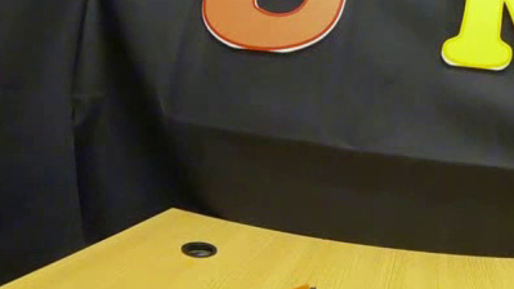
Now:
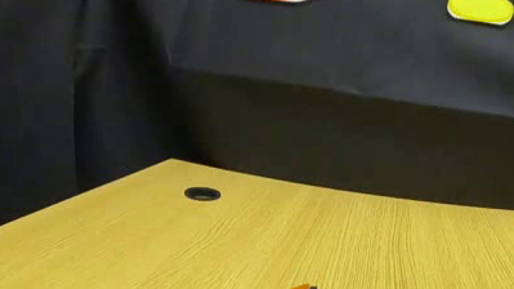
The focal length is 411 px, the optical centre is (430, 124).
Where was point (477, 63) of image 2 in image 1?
[474, 113]
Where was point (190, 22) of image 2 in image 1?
[181, 73]
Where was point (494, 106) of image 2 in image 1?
[493, 156]
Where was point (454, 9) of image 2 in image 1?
[448, 55]
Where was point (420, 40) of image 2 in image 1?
[414, 90]
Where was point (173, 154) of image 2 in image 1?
[173, 204]
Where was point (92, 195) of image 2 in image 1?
[97, 249]
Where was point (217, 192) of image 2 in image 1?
[213, 248]
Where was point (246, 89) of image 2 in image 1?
[240, 142]
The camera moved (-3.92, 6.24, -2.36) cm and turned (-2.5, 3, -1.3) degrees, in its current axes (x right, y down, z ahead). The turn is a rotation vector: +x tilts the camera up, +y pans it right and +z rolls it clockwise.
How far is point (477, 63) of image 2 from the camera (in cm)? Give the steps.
In image 1: (474, 113)
Lens distortion: too large to triangulate
Estimated depth ≈ 65.1 cm
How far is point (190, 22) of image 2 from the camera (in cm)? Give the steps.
In image 1: (181, 73)
Lens distortion: too large to triangulate
Estimated depth ≈ 58.9 cm
